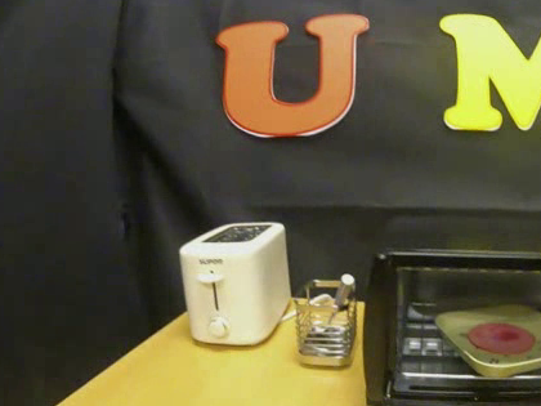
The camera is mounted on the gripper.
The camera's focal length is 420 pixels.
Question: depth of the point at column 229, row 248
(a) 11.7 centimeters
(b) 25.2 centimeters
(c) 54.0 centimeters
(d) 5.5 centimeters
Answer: c

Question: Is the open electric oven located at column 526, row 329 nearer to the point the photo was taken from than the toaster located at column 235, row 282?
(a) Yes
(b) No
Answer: a

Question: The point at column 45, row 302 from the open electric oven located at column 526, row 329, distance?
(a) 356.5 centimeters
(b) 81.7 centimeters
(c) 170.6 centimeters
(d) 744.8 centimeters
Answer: b

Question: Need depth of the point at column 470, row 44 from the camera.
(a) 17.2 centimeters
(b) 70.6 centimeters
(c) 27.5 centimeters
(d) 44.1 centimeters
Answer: b

